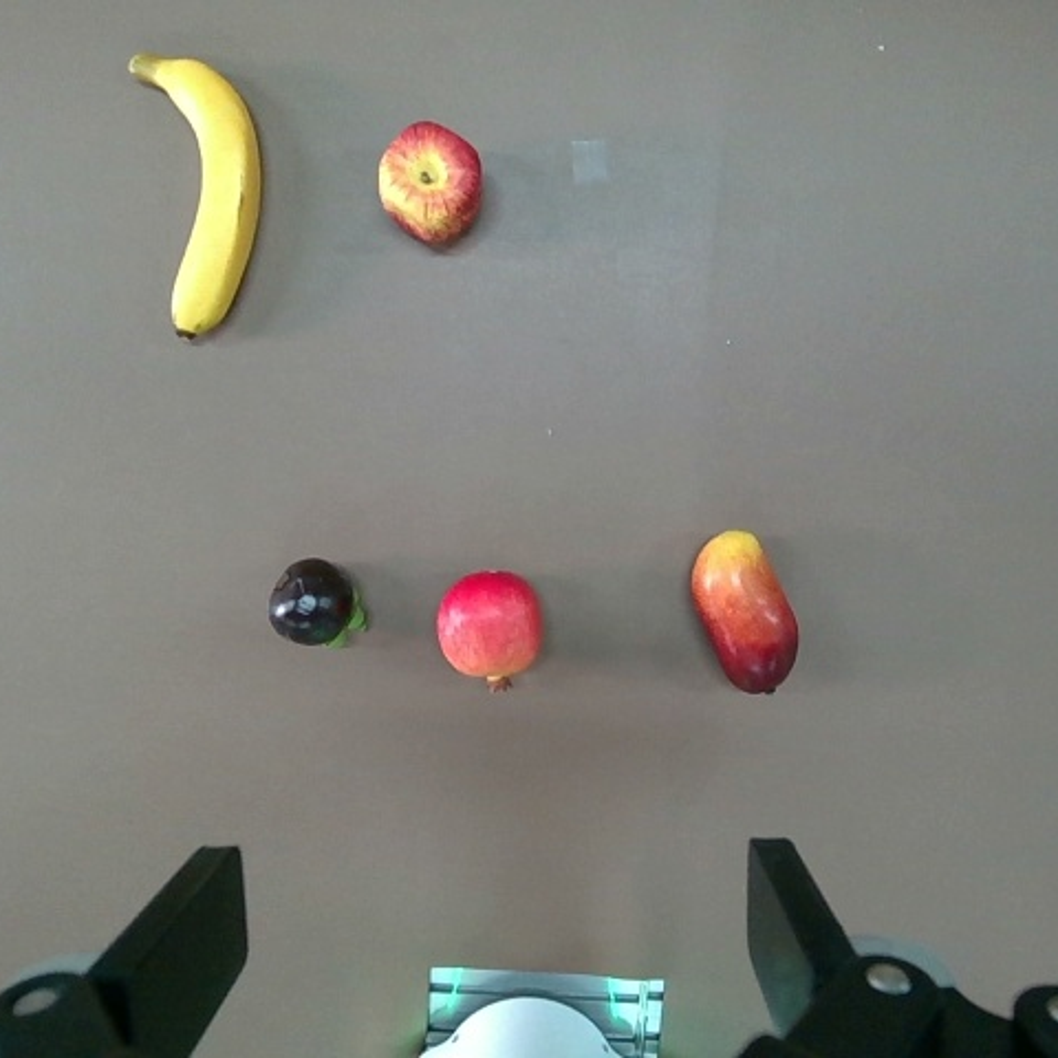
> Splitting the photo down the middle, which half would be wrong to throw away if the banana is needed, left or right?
Left
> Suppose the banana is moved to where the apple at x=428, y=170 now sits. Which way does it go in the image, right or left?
Right
